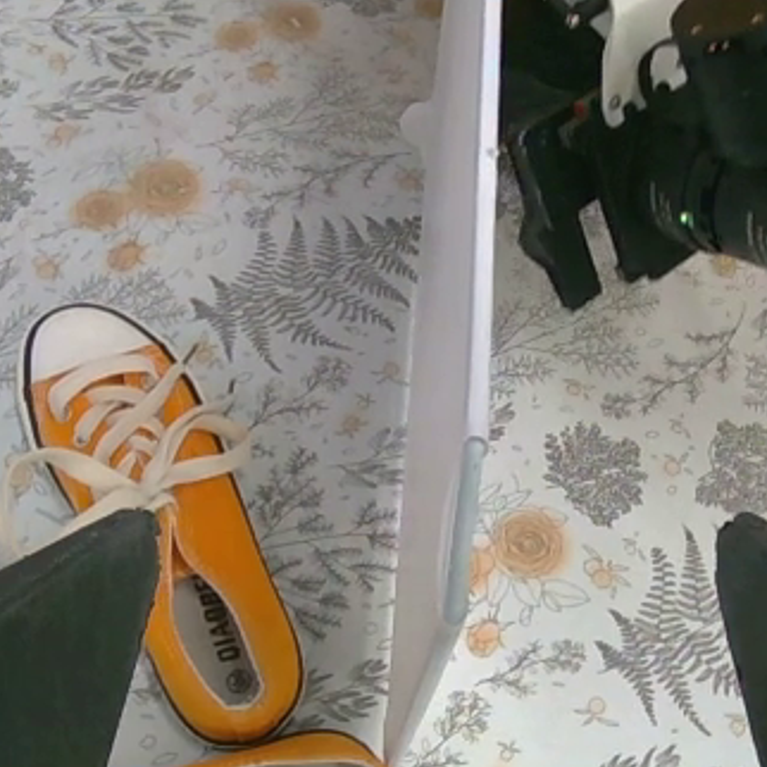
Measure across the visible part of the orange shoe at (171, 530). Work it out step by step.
Real span ≈ 19.7 cm
Opposite edges: (19, 380), (301, 658)
Span in pixels = √((301 − 19)² + (658 − 380)²) = 396 px
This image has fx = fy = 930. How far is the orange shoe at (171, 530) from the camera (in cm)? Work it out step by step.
Distance from the camera = focal length × real span ÷ span in pixels = 930 × 19.7 ÷ 396 = 46.3 cm
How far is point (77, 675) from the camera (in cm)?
11.8
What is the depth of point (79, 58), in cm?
61.3
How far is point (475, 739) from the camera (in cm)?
44.8
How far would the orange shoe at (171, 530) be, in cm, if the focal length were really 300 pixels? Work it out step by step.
Distance from the camera = focal length × real span ÷ span in pixels = 300 × 19.7 ÷ 396 = 14.9 cm
